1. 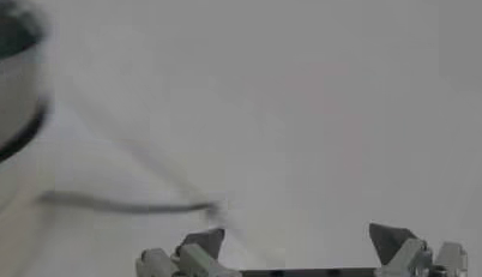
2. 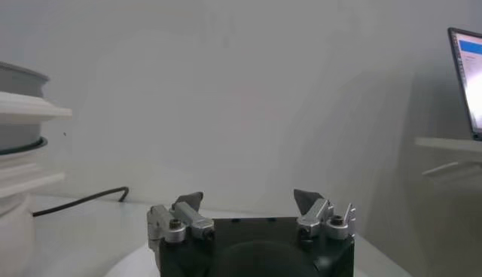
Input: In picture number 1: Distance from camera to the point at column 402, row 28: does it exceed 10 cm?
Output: Yes
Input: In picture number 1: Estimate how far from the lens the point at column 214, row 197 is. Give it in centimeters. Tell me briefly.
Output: 53.5 cm, roughly.
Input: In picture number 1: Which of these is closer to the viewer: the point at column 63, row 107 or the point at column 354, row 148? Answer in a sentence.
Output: I'd say the point at column 354, row 148.
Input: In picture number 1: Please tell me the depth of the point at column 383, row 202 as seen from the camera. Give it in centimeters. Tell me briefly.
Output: About 37.4 cm from the camera.
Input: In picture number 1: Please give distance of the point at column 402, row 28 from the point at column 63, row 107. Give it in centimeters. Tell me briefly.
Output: 58.0 cm or so.
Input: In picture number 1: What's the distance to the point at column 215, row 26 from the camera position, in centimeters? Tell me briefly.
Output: 45.1 cm.
